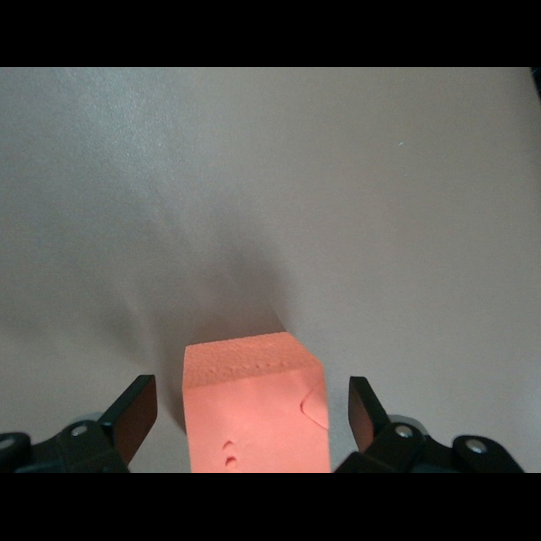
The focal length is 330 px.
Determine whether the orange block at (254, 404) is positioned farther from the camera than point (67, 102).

no

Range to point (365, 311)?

Along the camera's viewing axis, point (365, 311) is 0.209 metres out.

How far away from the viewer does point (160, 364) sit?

Point (160, 364) has a depth from the camera of 0.183 metres.

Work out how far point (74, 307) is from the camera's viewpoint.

As far as I can tell, point (74, 307) is 0.171 metres from the camera.

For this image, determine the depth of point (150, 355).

Relative to the camera, point (150, 355) sits at a depth of 0.181 metres.

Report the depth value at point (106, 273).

The camera sees point (106, 273) at a depth of 0.174 metres.

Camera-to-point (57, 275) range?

Along the camera's viewing axis, point (57, 275) is 0.168 metres out.

